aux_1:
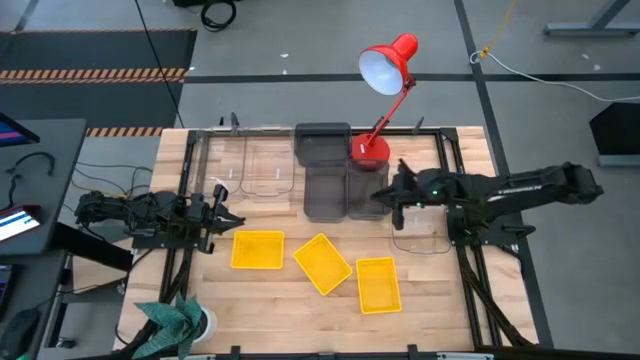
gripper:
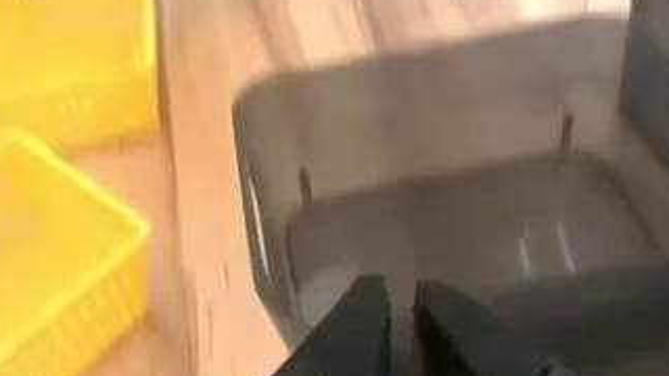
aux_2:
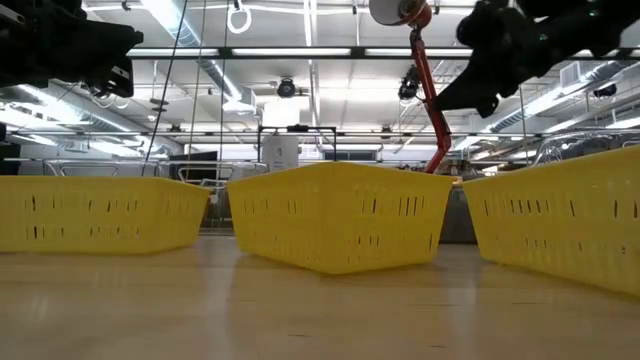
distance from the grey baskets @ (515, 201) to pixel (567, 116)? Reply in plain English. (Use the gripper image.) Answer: Roughly 5.7 cm.
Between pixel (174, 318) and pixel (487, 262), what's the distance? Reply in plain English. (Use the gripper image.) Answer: It comes to 15.0 cm.
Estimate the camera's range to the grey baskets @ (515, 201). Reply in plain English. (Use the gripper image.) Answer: 34.0 cm, roughly.
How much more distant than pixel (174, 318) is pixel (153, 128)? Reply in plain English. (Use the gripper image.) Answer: 9.0 cm.
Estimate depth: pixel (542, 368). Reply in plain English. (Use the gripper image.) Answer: About 7.3 cm from the camera.
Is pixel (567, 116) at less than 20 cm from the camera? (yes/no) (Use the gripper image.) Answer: no
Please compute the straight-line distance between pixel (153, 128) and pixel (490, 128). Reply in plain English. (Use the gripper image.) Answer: That's roughly 20.0 cm.
